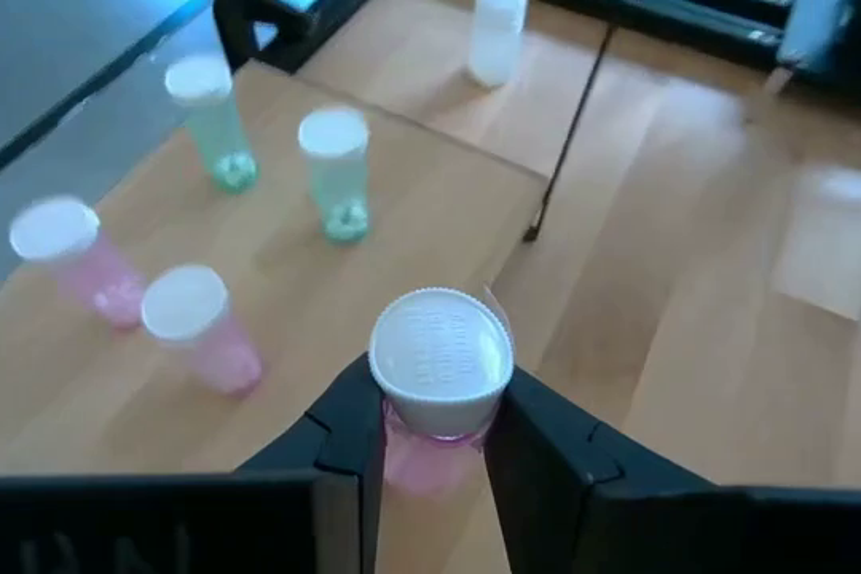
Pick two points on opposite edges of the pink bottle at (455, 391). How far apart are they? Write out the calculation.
True span: about 2.0 cm
Edge pixels: (383, 391), (503, 391)
Apparent span = 503 - 383 = 120 px
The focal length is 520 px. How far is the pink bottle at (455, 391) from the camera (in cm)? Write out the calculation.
Depth = focal length * true span / apparent span = 520 * 2.0 / 120 = 8.7 cm
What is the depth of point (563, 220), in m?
0.311
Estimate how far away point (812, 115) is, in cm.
35.9
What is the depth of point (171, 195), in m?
0.259
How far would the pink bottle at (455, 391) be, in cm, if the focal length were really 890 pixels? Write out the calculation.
Depth = focal length * true span / apparent span = 890 * 2.0 / 120 = 14.8 cm
